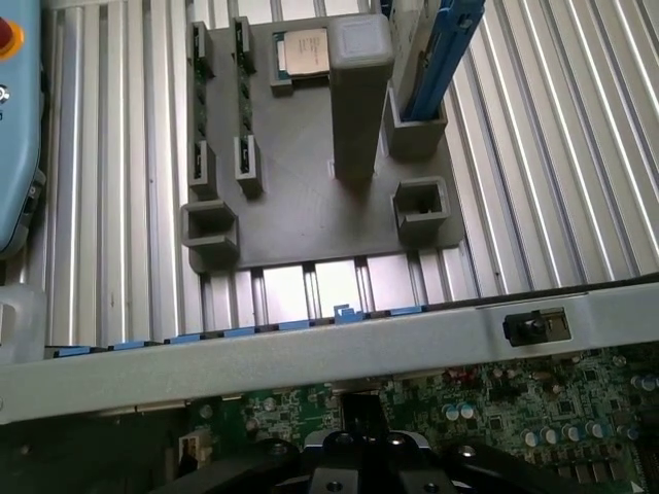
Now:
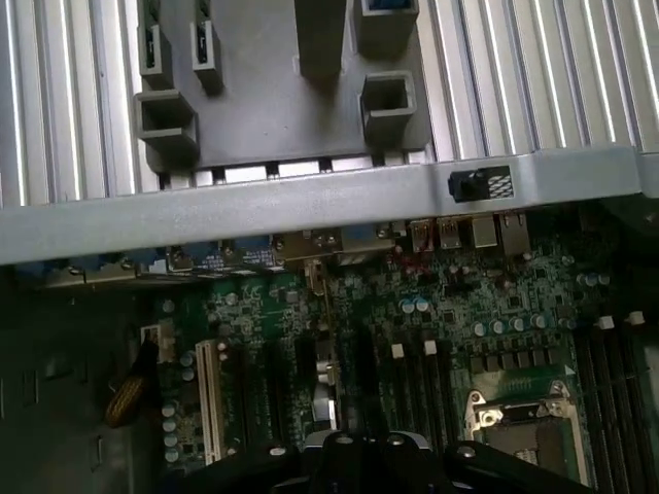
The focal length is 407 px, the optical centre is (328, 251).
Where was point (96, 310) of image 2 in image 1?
[138, 424]
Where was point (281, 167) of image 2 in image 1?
[318, 266]
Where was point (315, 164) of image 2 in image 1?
[351, 262]
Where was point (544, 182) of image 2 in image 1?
[602, 325]
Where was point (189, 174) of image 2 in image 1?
[229, 274]
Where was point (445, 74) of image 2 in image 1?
[474, 173]
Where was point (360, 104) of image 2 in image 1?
[394, 205]
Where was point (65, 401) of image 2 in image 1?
out of view
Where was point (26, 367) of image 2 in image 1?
out of view
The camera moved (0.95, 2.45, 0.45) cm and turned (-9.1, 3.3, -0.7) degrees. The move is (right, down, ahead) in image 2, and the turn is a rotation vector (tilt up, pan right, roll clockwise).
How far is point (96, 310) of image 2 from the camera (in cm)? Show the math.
Match in image 1: (138, 424)
Lens distortion: small
With the camera's turn undone = (138, 424) rotated by (9.1, -3.3, 0.7) degrees = (118, 353)
Shift in y = 353 - 310 = 43 px
Pixels from centre = 353 - 251 = 102 px
Depth = (focal length × move down - pixels from centre × move ahead) / shift = (407 × 2.45 - 102 × 0.45) / 43 = (997.15 - 45.9) / 43 = 951.25 / 43 = 22.1 cm
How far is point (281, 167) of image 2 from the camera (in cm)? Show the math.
Match in image 1: (318, 266)
Lens distortion: small
With the camera's turn undone = (318, 266) rotated by (9.1, -3.3, 0.7) degrees = (295, 201)
Shift in y = 201 - 167 = 34 px
Pixels from centre = 201 - 251 = -50 px
Depth = (focal length × move down - pixels from centre × move ahead) / shift = (407 × 2.45 - (-50) × 0.45) / 34 = (997.15 - (-22.5)) / 34 = 1019.65 / 34 = 30.0 cm
